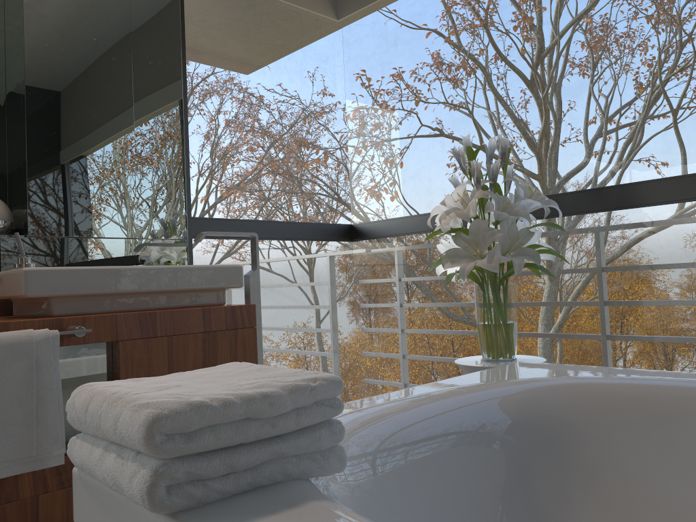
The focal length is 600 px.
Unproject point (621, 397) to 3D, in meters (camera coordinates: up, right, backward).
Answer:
(-0.33, 0.64, -1.42)

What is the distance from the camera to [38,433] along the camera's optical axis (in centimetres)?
158

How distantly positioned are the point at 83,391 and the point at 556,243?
570 inches

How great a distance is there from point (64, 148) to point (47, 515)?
1244 mm

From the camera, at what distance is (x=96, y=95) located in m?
2.29

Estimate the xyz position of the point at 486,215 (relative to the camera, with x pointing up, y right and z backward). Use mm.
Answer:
(140, 496, -2152)

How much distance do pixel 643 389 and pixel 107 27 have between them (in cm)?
222

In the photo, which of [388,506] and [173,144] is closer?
[388,506]

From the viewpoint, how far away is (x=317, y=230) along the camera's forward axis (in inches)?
121

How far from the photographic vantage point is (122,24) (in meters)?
2.38

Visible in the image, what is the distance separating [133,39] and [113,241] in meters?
0.83

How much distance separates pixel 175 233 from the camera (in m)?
2.50

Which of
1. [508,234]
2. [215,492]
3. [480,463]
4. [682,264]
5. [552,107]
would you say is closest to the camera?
[215,492]

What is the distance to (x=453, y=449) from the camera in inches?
50.0

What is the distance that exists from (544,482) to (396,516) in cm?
45

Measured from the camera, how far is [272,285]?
8167 mm

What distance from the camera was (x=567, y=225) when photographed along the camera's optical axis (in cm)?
1594

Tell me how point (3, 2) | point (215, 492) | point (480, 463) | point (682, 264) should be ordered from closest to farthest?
point (215, 492) → point (480, 463) → point (3, 2) → point (682, 264)

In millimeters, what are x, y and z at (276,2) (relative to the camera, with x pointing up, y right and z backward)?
(3494, -992, -8337)

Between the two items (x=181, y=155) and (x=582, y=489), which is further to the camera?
(x=181, y=155)

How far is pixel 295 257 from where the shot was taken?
8141 mm

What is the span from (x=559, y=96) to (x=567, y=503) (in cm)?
1456

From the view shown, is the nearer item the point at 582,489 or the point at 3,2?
the point at 582,489
